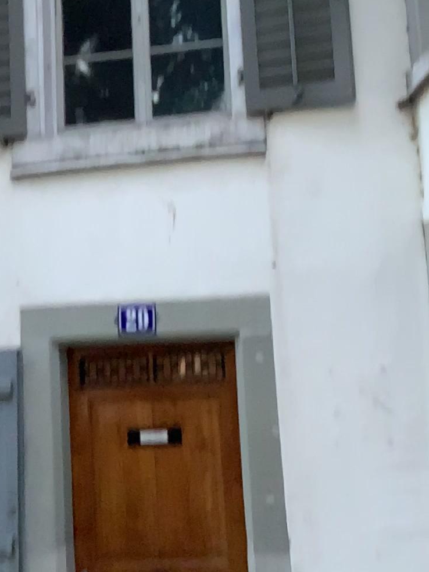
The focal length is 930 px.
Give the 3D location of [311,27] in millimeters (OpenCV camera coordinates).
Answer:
(507, -1338, 4775)

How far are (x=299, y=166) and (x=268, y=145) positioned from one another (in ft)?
0.64

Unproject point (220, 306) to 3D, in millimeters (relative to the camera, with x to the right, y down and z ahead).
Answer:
(29, 102, 4863)

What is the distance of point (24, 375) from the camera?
16.4ft

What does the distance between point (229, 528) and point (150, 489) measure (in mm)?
452

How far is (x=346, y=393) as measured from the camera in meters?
4.71

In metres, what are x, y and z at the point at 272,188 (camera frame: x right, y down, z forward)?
(0.30, -0.50, 4.81)

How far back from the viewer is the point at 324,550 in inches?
184

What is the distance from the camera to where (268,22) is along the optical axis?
190 inches

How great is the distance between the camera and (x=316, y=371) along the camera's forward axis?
4.73 metres

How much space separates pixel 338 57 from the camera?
4768mm

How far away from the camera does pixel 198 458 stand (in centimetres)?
500

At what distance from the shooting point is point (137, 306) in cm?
488

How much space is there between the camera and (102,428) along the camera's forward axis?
5049 mm
